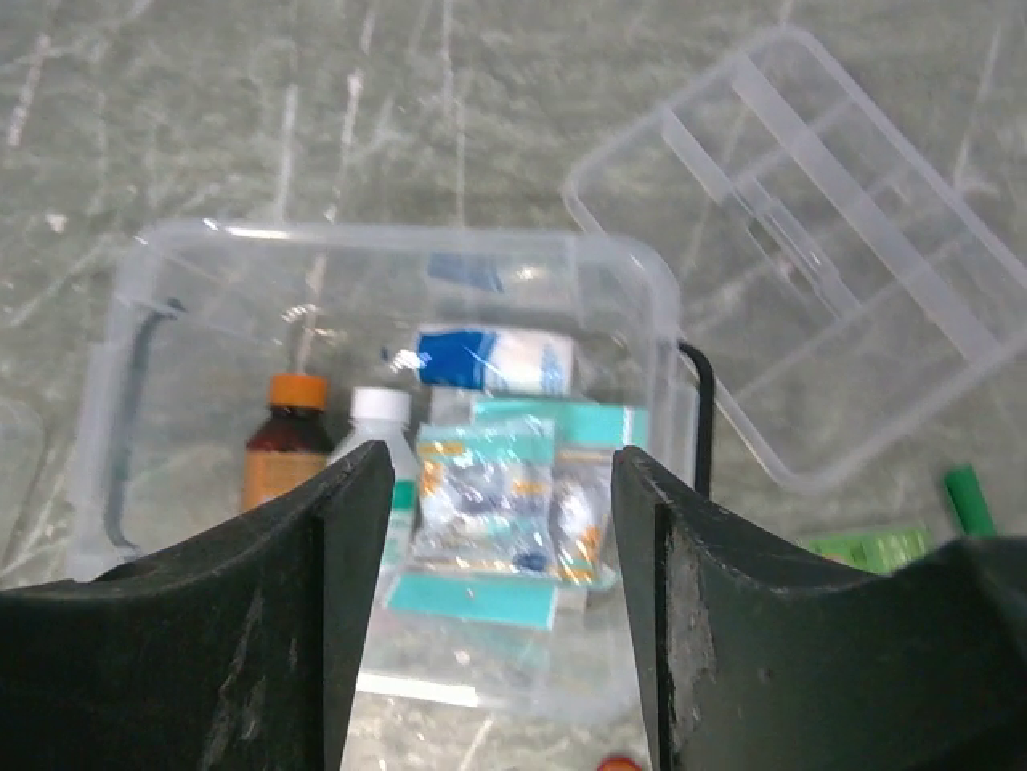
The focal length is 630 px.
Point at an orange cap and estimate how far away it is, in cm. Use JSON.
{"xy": [294, 389], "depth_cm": 31.8}
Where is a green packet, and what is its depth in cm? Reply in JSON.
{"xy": [883, 550], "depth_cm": 29.4}
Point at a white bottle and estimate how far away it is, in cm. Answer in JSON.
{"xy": [379, 410], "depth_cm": 31.2}
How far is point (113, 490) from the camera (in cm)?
24.5
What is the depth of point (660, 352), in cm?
21.8
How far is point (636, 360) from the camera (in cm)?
33.9
